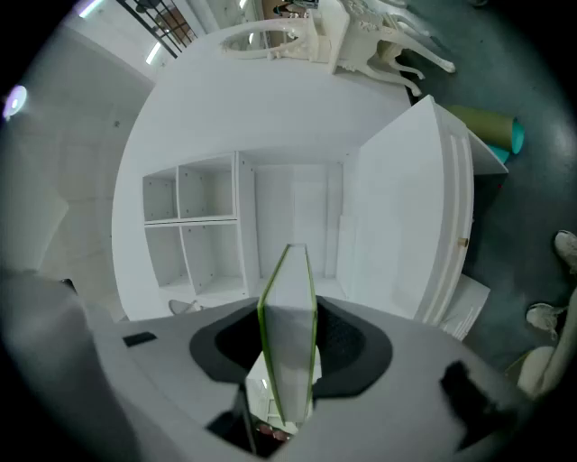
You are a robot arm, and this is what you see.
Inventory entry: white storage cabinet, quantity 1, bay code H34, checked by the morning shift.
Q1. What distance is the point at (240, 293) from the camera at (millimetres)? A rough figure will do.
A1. 669

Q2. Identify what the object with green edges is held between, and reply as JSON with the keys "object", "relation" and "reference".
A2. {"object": "object with green edges", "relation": "between", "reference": "black gripper jaws"}

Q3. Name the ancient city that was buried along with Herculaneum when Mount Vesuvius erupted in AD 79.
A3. Pompeii was buried along with Herculaneum.

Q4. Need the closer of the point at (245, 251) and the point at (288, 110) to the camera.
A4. point at (288, 110)

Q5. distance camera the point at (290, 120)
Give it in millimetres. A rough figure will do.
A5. 320

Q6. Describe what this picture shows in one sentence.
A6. A gripper holds a white object with green edges in front of an open white cabinet with compartments, with a white ornate chair and rolled-up material nearby.

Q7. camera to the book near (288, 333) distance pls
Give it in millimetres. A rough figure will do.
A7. 76

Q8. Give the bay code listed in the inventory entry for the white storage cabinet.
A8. The bay code is H34.

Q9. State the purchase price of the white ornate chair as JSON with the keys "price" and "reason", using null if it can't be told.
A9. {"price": null, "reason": "The photo does not show what the chair cost."}

